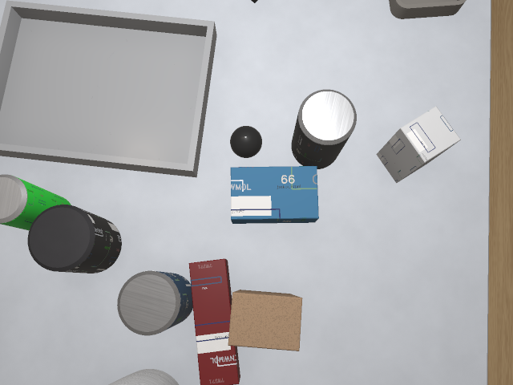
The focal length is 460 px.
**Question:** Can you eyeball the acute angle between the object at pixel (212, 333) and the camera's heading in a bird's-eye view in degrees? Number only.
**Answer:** 5

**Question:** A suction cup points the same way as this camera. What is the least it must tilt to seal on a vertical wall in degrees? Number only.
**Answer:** 79

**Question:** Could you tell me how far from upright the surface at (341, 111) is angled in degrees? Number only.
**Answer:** 90

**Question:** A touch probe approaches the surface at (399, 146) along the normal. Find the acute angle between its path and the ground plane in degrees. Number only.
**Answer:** 0

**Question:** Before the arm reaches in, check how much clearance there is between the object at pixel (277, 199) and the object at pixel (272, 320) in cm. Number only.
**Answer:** 8.6

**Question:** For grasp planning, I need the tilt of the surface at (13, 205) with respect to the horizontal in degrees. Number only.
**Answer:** 1

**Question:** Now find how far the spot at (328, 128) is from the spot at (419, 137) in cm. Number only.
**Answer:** 10.5

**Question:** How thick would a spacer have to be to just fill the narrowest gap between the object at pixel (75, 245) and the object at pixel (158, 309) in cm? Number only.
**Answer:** 5.3

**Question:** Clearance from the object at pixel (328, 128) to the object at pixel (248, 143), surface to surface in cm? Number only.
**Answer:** 4.0

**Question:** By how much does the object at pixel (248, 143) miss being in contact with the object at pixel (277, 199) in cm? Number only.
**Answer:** 1.8

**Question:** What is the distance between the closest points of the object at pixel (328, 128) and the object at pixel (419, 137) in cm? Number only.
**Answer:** 5.1

